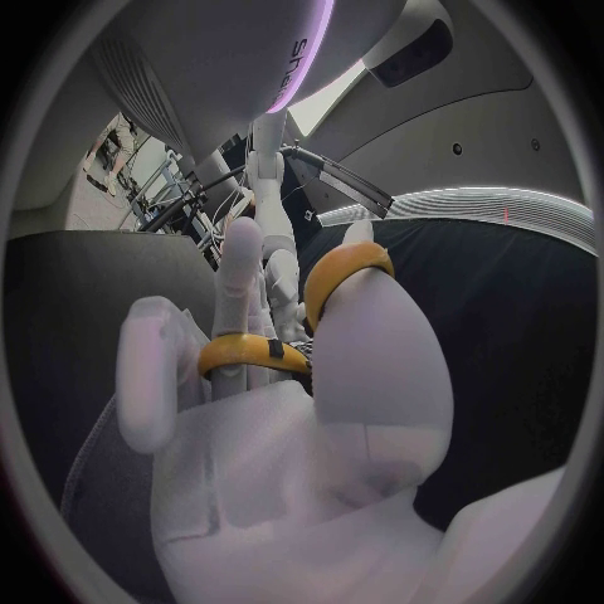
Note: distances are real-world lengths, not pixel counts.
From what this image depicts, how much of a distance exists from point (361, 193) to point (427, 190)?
0.98 metres

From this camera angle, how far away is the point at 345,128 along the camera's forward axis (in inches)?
51.99

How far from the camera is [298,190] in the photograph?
256.7 cm

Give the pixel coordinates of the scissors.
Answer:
[341,269]

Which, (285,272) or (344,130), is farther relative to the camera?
(344,130)

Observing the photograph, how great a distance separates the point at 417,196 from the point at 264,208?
154.5 cm

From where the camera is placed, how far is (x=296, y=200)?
260.4cm

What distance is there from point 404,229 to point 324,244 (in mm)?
1079

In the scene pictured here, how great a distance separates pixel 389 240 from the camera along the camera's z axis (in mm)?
1464

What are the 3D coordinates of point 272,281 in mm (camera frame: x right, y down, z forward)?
(-50, -32, 335)

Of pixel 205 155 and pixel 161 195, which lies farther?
pixel 161 195

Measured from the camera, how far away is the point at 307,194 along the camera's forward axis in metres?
2.56

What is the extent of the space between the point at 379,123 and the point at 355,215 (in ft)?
3.33

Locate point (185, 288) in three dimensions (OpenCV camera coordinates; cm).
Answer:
(-25.4, -2.3, 33.5)

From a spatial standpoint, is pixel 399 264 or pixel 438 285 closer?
pixel 438 285

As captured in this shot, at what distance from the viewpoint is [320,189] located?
2.25 metres

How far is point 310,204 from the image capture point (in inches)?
103.98

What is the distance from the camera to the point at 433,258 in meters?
1.02
